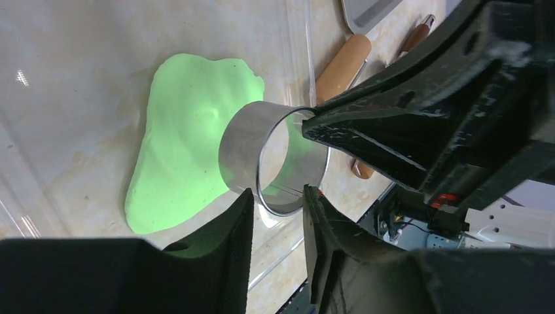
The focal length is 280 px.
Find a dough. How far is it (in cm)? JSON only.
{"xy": [203, 88], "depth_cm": 21.2}
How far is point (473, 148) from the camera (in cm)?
11.8
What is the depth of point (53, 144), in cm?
15.3
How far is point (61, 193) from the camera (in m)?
0.161
